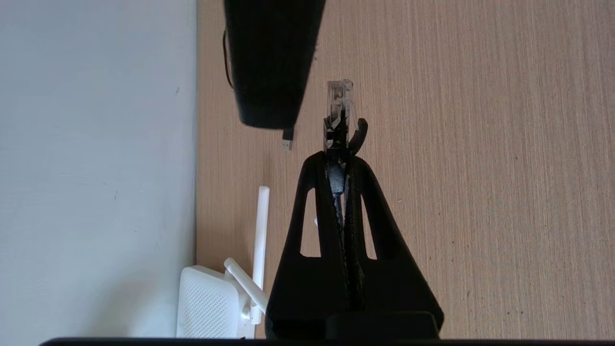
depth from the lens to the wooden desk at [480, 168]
Somewhere near 27.5 cm.
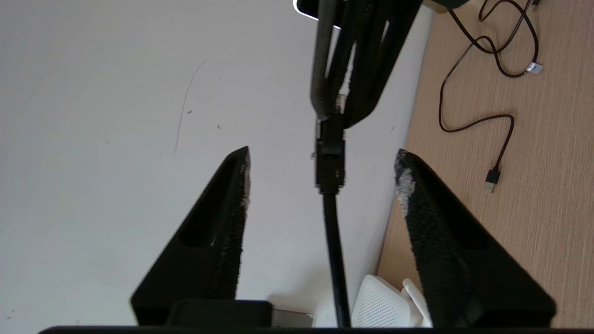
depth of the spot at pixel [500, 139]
Somewhere near 39.2 cm.
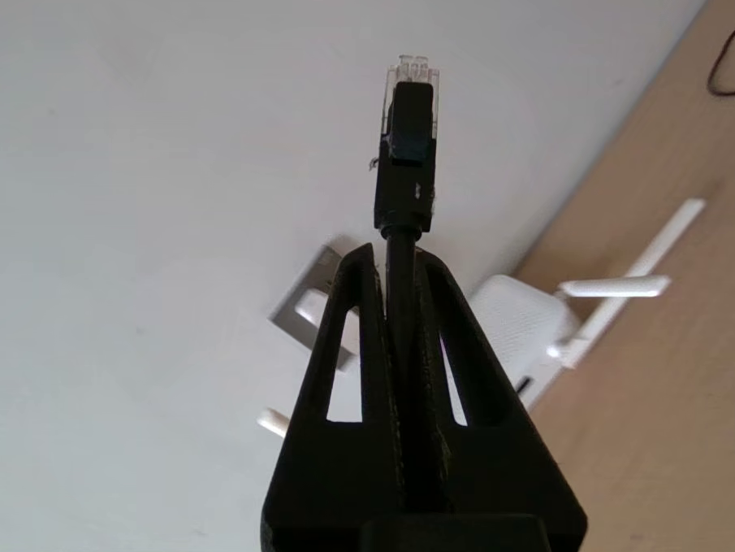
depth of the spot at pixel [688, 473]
Somewhere near 33.9 cm.
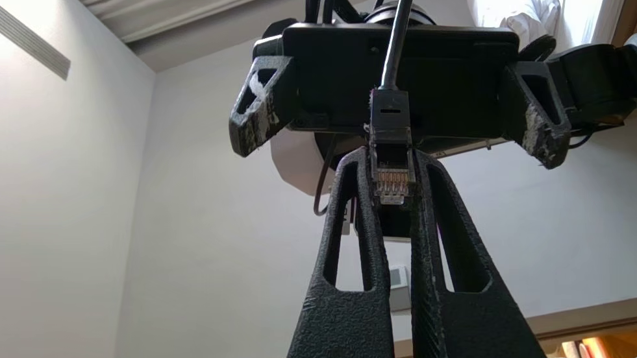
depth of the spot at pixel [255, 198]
Somewhere near 211.0 cm.
